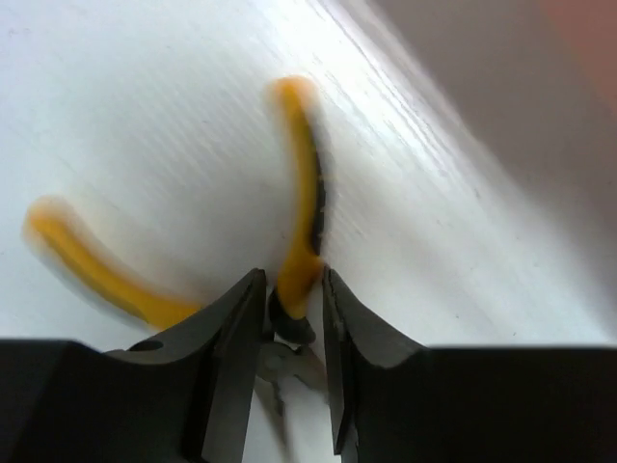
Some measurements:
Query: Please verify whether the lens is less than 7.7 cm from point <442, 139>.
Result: nope
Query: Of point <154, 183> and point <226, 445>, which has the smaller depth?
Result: Looks like point <226, 445>.
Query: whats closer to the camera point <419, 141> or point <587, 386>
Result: Point <587, 386>, it seems.
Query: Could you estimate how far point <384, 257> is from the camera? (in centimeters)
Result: Around 14.7 cm.
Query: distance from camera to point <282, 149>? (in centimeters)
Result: 13.5 cm.
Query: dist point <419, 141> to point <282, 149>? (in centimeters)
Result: The distance is about 4.9 cm.
